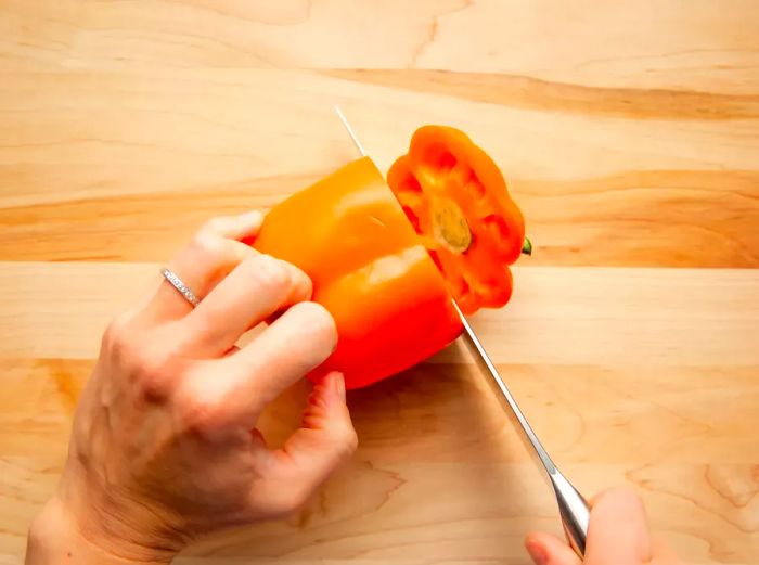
The distance from the camera to the sliced pepper top is 41.7 centimetres.
From the lens, point (71, 150) is about 47.6 centimetres away.
From where the picture was taken, point (503, 238) is about 40.7 centimetres away.
Looking through the camera, point (486, 402) is about 46.1 centimetres away.
From where the picture was taken, point (591, 483) is about 45.7 centimetres away.
